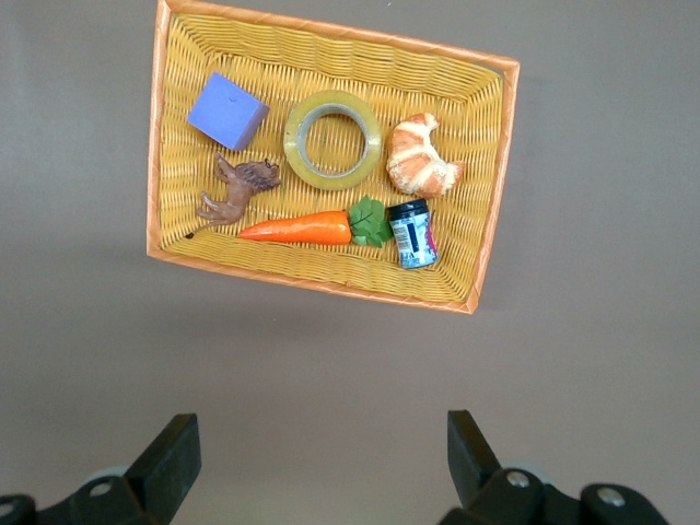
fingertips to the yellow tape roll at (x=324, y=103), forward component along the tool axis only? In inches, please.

Something like 13.0 in.

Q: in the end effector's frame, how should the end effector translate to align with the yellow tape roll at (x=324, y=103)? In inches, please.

It needs 0.7 in to the left and 7.9 in up.

